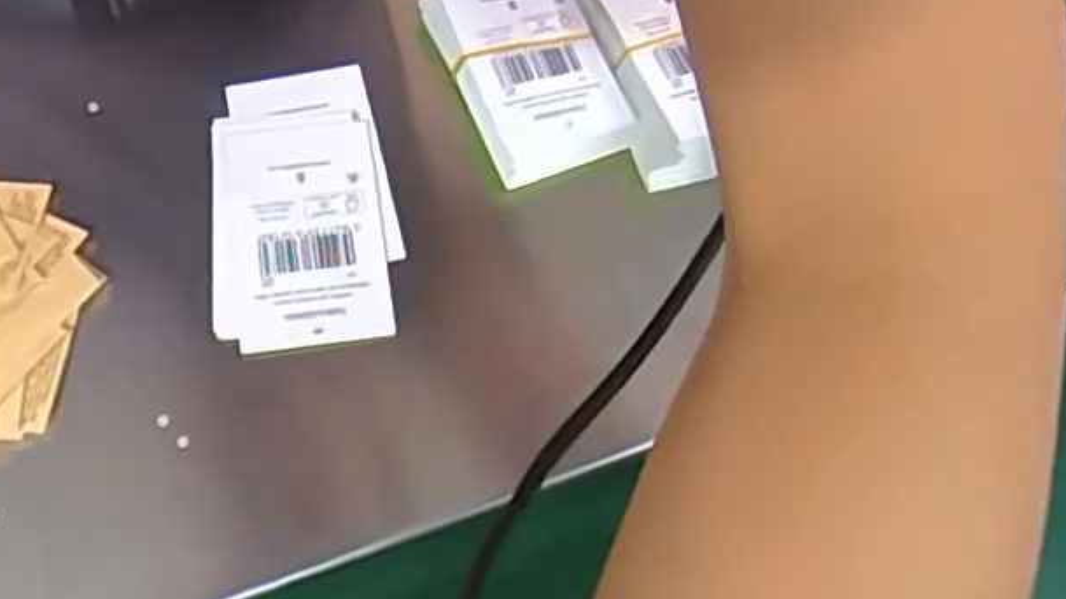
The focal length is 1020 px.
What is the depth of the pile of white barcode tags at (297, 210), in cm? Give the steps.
Opposite edges: (308, 72), (308, 348)
Actual size ≈ 9.3 cm
Size in pixels = 348 - 72 = 276 px
Distance from the camera = focal length · actual size / size in pixels = 1020 · 9.3 / 276 = 34.4 cm
